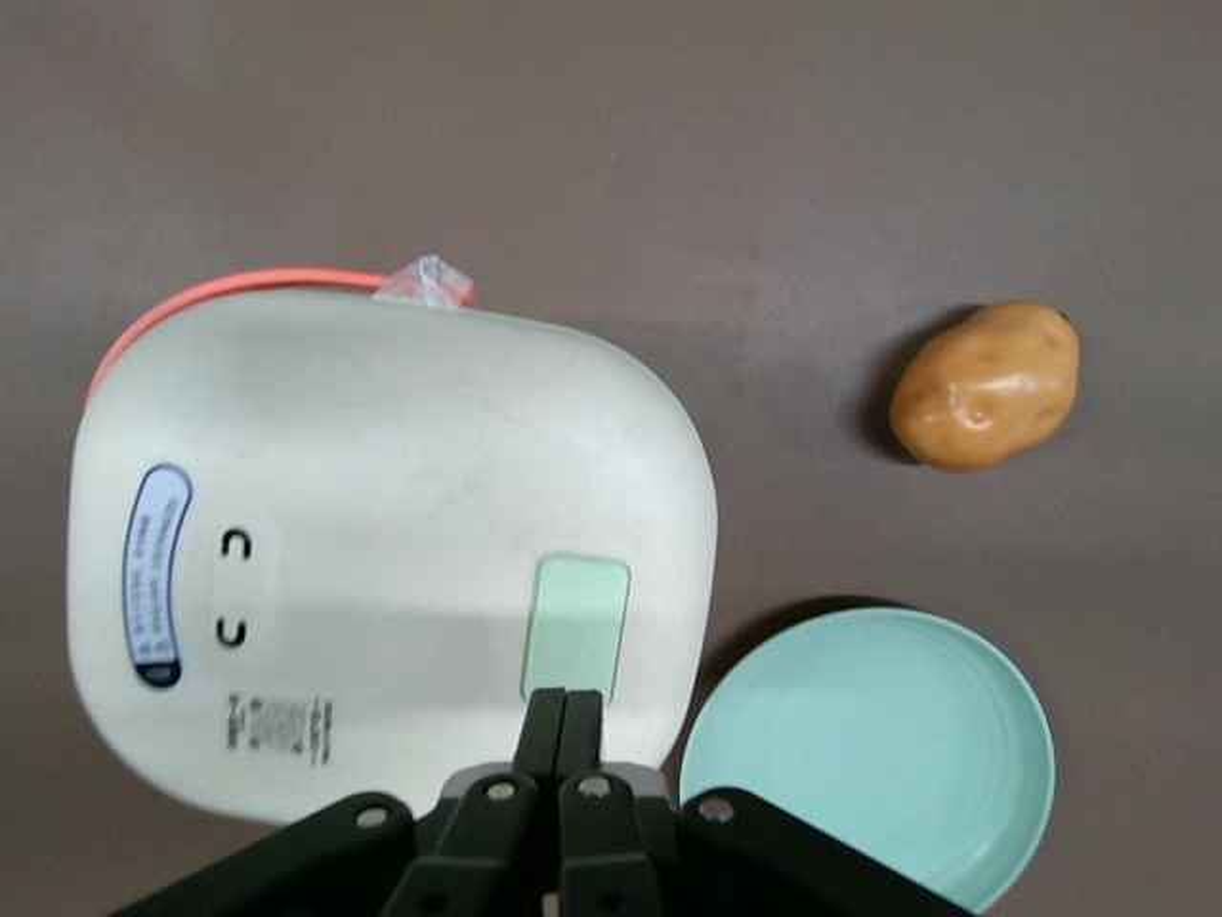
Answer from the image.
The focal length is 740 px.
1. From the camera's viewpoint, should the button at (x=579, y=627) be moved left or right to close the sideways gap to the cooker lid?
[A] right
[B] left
[B] left
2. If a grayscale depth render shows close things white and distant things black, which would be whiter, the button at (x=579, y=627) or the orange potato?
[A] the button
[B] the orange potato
[A] the button
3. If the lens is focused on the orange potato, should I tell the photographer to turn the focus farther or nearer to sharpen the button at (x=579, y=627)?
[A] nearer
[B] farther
[A] nearer
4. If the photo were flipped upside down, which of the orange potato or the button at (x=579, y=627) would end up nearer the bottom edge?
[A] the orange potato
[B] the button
[A] the orange potato
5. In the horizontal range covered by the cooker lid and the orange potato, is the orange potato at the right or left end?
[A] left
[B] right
[B] right
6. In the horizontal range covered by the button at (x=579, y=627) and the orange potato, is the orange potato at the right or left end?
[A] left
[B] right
[B] right
